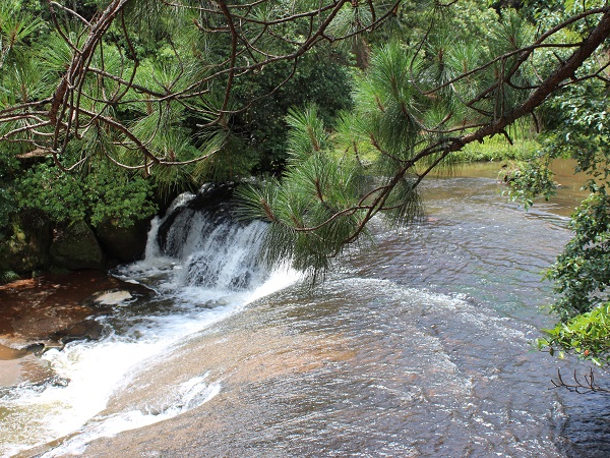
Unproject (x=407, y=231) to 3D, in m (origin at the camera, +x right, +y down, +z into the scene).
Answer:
(1.40, 0.03, 8.11)

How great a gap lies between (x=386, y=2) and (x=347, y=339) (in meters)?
2.83

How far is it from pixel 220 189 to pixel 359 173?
7.04m

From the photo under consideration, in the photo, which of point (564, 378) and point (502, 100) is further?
point (564, 378)

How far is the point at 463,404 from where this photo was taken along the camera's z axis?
414 cm

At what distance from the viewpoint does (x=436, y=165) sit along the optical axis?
10.6ft

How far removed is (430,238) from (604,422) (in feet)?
13.3

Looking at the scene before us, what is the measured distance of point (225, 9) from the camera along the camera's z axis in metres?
2.13

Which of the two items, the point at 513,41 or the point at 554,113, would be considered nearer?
the point at 513,41

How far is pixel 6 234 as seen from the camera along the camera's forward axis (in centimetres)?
816

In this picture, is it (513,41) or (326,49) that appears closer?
(513,41)

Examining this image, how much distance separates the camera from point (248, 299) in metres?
7.62

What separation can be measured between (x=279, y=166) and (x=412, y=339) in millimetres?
4717

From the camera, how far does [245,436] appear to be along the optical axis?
13.3 ft

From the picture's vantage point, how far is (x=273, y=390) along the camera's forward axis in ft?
14.9

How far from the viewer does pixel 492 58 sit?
290 cm

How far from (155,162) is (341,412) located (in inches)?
92.5

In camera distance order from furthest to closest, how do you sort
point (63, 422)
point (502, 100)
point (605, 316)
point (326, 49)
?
point (326, 49) > point (63, 422) > point (502, 100) > point (605, 316)

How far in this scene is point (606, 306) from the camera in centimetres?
230

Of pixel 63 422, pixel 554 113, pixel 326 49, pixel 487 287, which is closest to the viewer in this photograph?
pixel 554 113

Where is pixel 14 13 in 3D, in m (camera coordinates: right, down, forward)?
(-1.24, -0.92, 2.53)

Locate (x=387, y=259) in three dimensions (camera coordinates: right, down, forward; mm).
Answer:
(1020, 369, 7275)

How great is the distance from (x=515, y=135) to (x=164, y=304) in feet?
18.3
